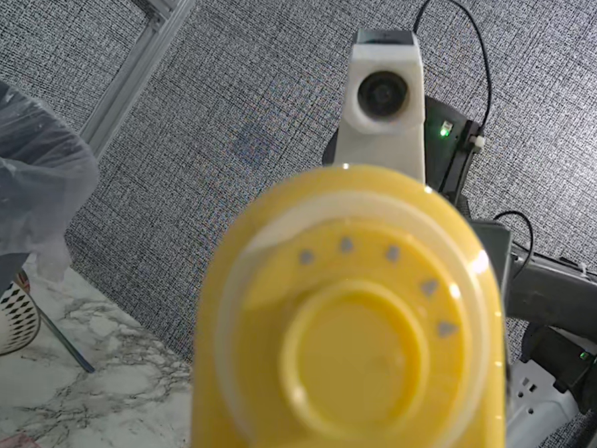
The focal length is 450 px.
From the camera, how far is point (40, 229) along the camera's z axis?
0.266 m

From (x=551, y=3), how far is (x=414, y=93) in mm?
710

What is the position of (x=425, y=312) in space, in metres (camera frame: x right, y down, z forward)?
(0.018, 0.012, 0.062)

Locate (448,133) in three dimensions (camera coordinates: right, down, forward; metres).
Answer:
(0.102, -0.057, 0.290)

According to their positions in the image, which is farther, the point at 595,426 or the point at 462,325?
the point at 595,426

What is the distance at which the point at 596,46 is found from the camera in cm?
69.0

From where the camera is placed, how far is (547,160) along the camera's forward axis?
71.0 centimetres

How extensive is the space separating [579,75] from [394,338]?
0.819 metres

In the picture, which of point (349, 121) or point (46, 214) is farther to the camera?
point (46, 214)

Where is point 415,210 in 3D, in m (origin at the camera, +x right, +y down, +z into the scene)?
(0.018, -0.002, 0.068)

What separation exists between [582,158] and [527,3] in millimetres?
262

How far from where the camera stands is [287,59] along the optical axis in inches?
32.02

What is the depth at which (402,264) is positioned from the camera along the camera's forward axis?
6.3cm

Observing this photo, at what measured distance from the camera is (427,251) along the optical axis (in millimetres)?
64

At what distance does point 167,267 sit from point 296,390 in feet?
2.720

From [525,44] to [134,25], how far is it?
684mm

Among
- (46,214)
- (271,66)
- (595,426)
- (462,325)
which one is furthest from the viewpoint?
(271,66)

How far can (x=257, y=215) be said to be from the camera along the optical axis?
0.071 metres

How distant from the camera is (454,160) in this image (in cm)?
30.3

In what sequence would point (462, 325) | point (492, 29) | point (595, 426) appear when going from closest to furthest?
1. point (462, 325)
2. point (595, 426)
3. point (492, 29)

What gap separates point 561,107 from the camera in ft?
2.310

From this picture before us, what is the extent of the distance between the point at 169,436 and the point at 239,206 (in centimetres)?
37.4

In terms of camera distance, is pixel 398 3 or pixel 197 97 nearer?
pixel 398 3
